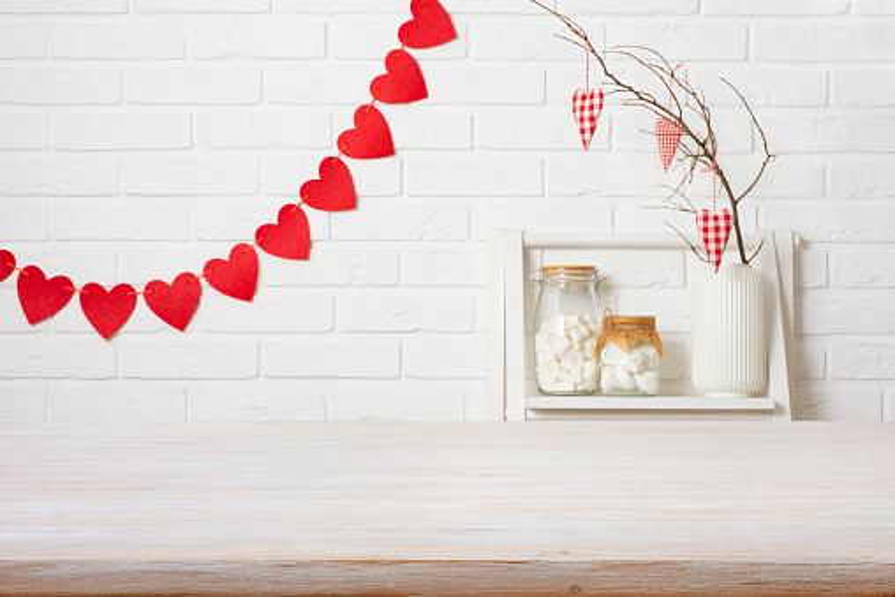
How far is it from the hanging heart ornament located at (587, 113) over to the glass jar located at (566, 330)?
about 0.35 meters
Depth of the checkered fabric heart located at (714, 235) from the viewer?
about 2.19 meters
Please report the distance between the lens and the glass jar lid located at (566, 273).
about 2.23 meters
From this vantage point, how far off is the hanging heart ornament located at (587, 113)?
about 2.24 meters
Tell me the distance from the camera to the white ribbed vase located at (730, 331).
about 2.20 meters
